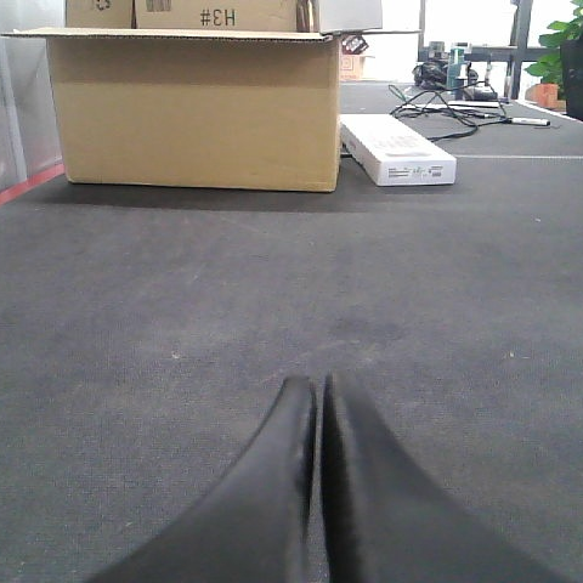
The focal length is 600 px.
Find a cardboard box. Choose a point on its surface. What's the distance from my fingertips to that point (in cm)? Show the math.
Where the fingertips would meet: pixel (324, 415), depth ≈ 12.0 cm
Cardboard box: pixel (170, 108), depth ≈ 96.0 cm
Ahead = object depth - fingertip depth = 96.0 - 12.0 = 84.0 cm
Right of the fingertips ≈ -24.2 cm
Down from the fingertips ≈ -27.9 cm
Total distance = √(ahead² + right² + down²) = √(84.0² + (-24.2)² + (-27.9)²) = 91.8 cm
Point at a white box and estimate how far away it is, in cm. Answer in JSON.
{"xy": [394, 154], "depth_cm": 108.4}
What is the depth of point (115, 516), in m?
0.336
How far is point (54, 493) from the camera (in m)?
0.352
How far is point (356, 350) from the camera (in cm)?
51.1
